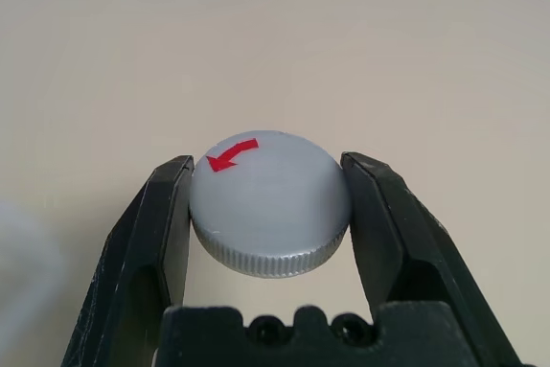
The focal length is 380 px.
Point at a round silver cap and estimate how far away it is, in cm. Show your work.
Position in the image: (269, 201)
Endpoints: (190, 204), (349, 204)
Size in pixels = 349 - 190 = 159 px
Physical size ≈ 4.7 cm
Distance = focal length · physical size / size in pixels = 380 · 4.7 / 159 = 11.2 cm
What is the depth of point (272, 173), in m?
0.116
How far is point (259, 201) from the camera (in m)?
0.109
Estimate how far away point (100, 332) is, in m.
0.064
